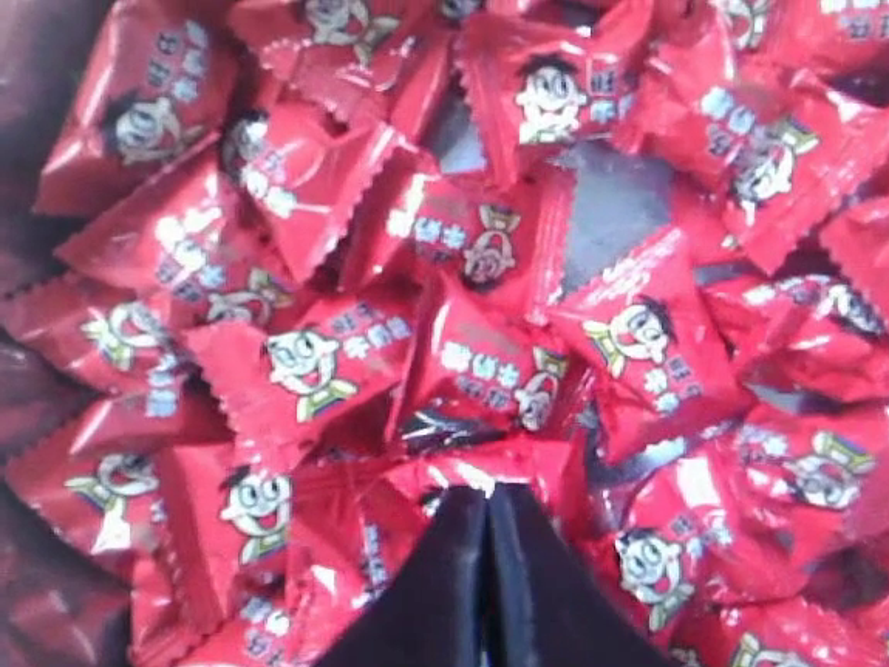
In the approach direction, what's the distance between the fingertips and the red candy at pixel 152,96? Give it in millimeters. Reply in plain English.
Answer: Along where the gripper points, the separation between its tips and the red candy at pixel 152,96 is 24 mm.
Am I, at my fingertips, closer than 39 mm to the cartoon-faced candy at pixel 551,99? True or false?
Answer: False.
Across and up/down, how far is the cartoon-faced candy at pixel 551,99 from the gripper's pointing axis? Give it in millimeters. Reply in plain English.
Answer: Aligning the claw with the cartoon-faced candy at pixel 551,99 in the end effector's frame takes 11 mm right and 64 mm up.
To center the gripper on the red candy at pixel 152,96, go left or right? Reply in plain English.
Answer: In the photo, the red candy at pixel 152,96 is found to the left of the gripper.
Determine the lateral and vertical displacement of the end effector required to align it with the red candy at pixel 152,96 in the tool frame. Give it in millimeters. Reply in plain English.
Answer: To center the red candy at pixel 152,96 on the tool axis, the gripper moves 52 mm left and 65 mm up.
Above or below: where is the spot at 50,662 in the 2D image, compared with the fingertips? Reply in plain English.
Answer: In the 2D image, the spot at 50,662 is below the fingertips.
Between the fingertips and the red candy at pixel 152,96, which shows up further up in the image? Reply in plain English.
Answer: The red candy at pixel 152,96 is further up in the image.
